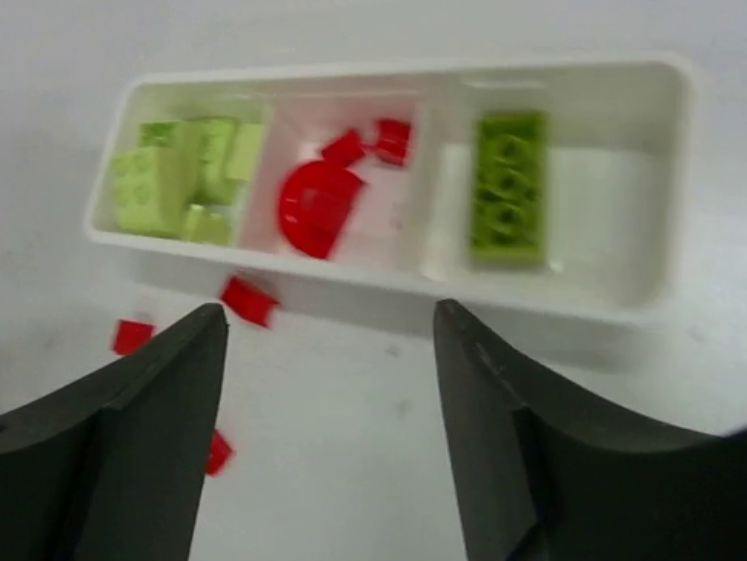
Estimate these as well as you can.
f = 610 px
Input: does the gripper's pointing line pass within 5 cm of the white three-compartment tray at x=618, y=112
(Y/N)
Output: N
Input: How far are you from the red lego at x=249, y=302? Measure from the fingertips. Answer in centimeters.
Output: Roughly 17.5 cm.
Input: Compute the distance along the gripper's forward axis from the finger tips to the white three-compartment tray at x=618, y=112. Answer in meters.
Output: The white three-compartment tray at x=618, y=112: 0.114 m.
